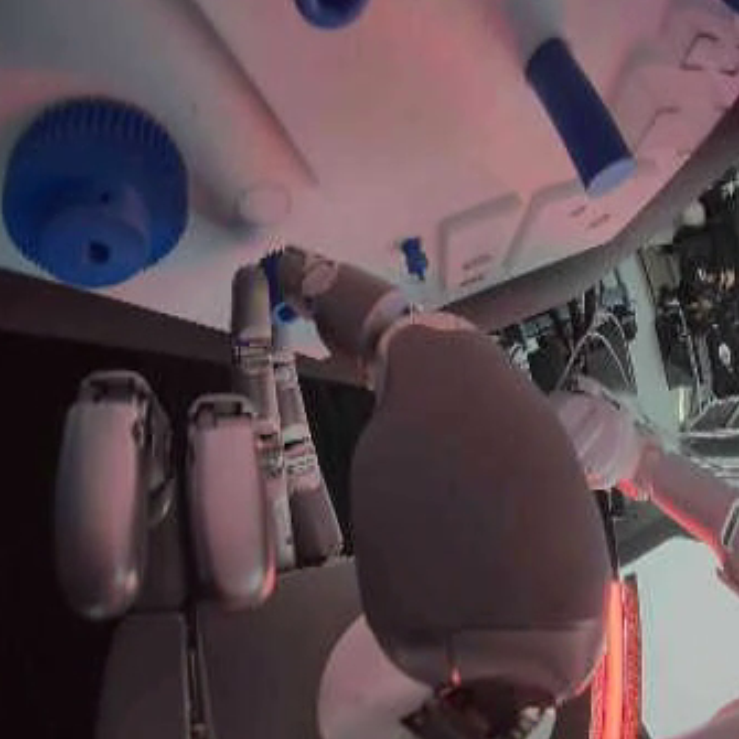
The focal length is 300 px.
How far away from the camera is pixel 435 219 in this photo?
0.164m

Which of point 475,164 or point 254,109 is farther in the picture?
point 475,164

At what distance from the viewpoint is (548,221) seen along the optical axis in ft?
0.603

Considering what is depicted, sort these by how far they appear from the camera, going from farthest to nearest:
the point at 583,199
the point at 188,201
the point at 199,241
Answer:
the point at 583,199 → the point at 199,241 → the point at 188,201

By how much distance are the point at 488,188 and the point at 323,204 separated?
0.301ft

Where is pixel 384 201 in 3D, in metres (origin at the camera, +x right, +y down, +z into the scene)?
(0.008, -0.064, 0.134)

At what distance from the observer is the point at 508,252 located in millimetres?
224

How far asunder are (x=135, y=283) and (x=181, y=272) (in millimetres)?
24

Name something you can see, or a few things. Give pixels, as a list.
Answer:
- blue cylinder (579, 109)
- blue gear (95, 193)

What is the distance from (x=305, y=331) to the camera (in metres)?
0.261

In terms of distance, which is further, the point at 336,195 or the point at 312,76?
the point at 336,195

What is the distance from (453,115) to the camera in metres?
0.090

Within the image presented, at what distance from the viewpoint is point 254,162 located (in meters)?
0.090

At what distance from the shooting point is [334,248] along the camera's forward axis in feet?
0.520

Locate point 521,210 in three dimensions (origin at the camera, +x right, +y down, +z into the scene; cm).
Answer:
(9.9, -8.2, 16.9)

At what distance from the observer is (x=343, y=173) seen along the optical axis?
0.337ft

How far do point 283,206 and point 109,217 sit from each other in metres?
0.071

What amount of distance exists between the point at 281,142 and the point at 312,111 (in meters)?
0.022
